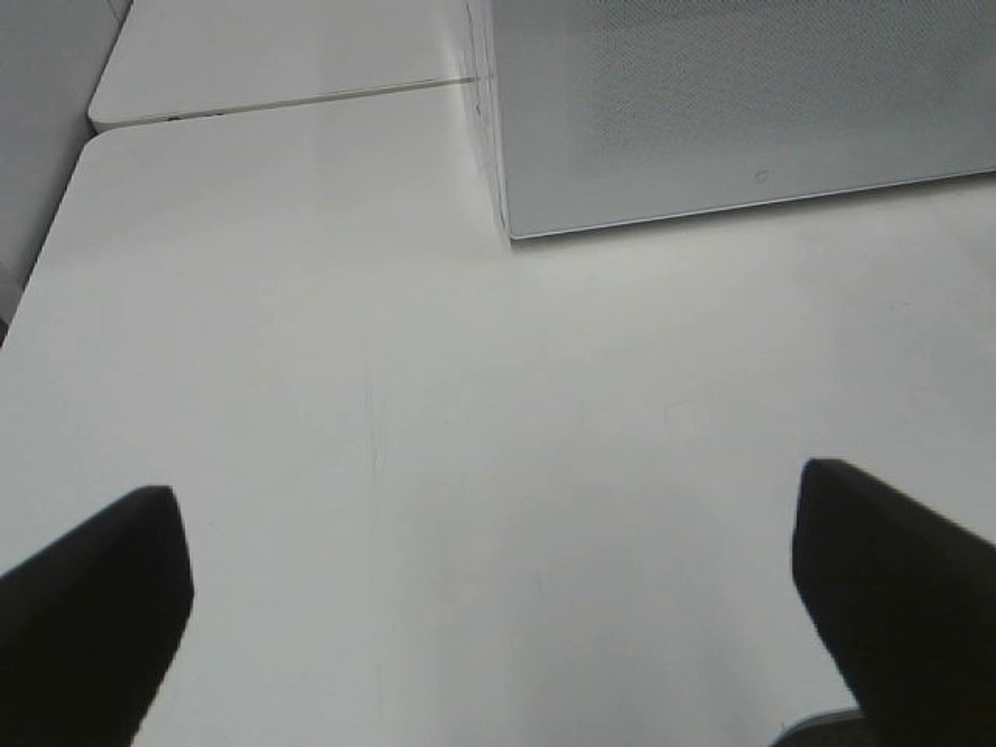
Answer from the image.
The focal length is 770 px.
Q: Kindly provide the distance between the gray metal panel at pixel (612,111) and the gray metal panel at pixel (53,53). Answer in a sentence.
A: In the real scene, the gray metal panel at pixel (612,111) and the gray metal panel at pixel (53,53) are separated by 53.1 centimeters, point to point.
